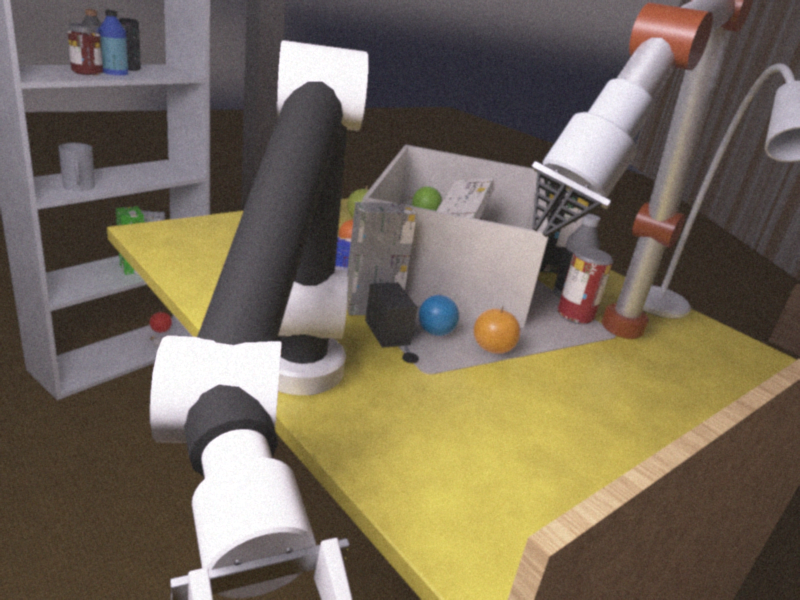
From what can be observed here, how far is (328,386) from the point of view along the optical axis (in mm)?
829

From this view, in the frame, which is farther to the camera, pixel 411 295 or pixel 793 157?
pixel 411 295

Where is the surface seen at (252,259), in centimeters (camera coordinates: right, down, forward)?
(-13.6, -3.7, 58.4)

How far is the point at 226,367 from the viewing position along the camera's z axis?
20.42 inches

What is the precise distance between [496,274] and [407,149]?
455 mm

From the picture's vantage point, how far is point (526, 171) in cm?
134.0

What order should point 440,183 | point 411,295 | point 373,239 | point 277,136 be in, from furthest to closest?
1. point 440,183
2. point 411,295
3. point 373,239
4. point 277,136

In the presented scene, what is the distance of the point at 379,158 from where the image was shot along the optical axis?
483.5 centimetres

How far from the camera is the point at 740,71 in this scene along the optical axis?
4432mm

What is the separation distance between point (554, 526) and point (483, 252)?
598 millimetres

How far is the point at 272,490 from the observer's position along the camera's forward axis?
0.435 metres

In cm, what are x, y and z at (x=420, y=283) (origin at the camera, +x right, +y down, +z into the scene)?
(3.5, -2.8, 106.3)

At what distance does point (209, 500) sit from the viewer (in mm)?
433

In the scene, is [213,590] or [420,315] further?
[420,315]

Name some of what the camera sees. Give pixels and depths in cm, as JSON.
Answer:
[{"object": "can", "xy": [584, 285], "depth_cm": 106.9}, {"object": "box", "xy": [378, 249], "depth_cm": 97.5}]

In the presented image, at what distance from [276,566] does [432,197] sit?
0.965m

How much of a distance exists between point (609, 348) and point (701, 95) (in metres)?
0.409

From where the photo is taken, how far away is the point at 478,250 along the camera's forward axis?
3.343 feet
